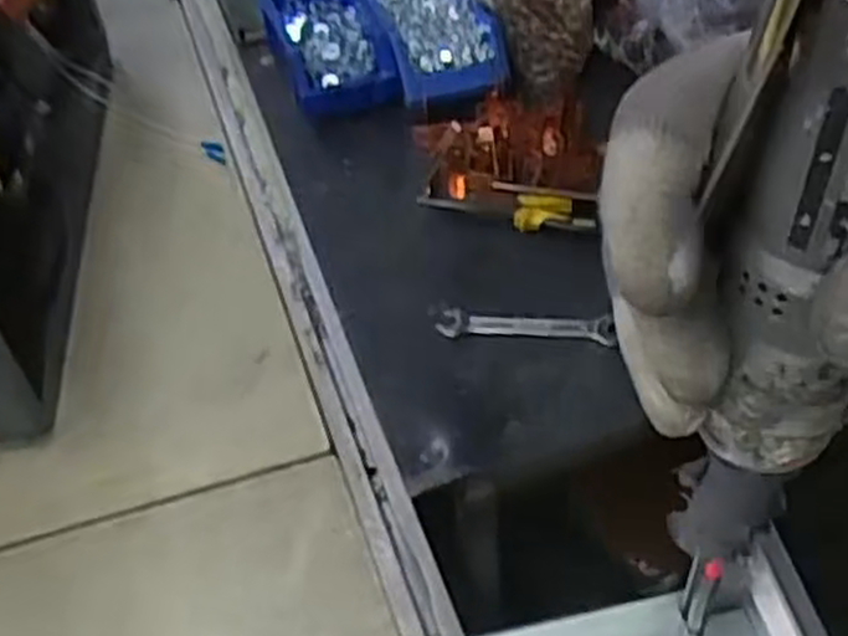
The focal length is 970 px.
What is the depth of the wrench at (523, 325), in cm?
82.2
